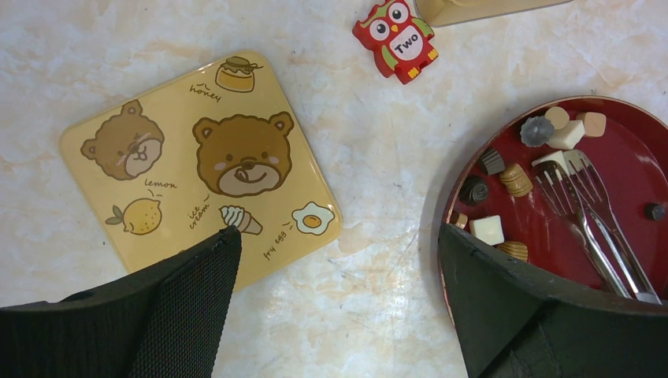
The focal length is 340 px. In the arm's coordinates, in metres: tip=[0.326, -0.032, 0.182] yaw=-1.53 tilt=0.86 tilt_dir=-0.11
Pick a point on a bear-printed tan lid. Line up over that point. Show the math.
Bear-printed tan lid: at (191, 163)
Where the gripper would land: (310, 207)
Error right in the picture ≈ -0.100 m
Error up in the picture ≈ 0.038 m
Picture right, in the arm's axes = (cos(yaw), sin(yaw)) = (cos(-1.53), sin(-1.53)) = (0.041, -0.999)
Picture up, in the arm's axes = (-sin(yaw), cos(yaw)) = (0.999, 0.041)
Move = error right · picture right + error up · picture up = -0.100 · (0.041, -0.999) + 0.038 · (0.999, 0.041) = (0.034, 0.101) m
Target = tip + move = (0.326, -0.032) + (0.034, 0.101) = (0.360, 0.069) m
Length of the move = √(0.034² + 0.101²) = 0.107 m
Lined up already (within 0.02 m)? 0.107 ≥ 0.02, so no
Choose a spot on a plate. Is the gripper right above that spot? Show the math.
Plate: at (627, 153)
Where the gripper would land: (310, 207)
Error right in the picture ≈ 0.339 m
Error up in the picture ≈ 0.054 m
Picture right, in the arm's axes = (cos(yaw), sin(yaw)) = (cos(-1.53), sin(-1.53)) = (0.041, -0.999)
Picture up, in the arm's axes = (-sin(yaw), cos(yaw)) = (0.999, 0.041)
Move = error right · picture right + error up · picture up = 0.339 · (0.041, -0.999) + 0.054 · (0.999, 0.041) = (0.068, -0.336) m
Target = tip + move = (0.326, -0.032) + (0.068, -0.336) = (0.394, -0.368) m
Length of the move = √(0.068² + (-0.336)²) = 0.343 m
Lined up (within 0.02 m)? 0.343 ≥ 0.02, so no
